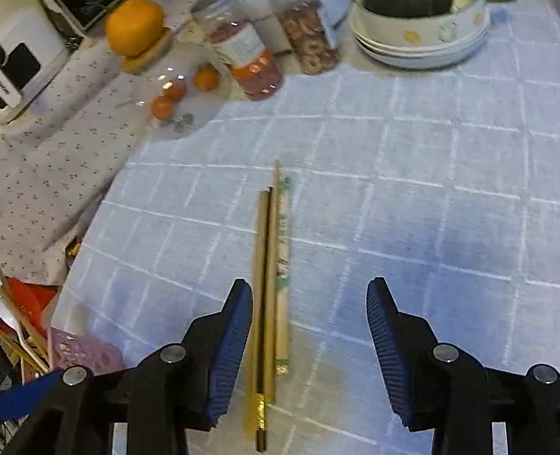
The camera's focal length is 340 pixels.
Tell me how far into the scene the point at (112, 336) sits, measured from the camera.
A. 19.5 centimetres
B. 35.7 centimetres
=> B.
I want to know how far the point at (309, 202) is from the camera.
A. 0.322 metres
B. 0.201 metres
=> A.
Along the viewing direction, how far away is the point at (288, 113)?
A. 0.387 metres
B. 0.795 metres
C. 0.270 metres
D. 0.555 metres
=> A.
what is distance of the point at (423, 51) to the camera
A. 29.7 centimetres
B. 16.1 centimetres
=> A.
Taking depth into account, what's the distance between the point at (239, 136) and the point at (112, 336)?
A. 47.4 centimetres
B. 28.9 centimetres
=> B.
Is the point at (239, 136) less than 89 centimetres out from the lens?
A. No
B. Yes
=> B.
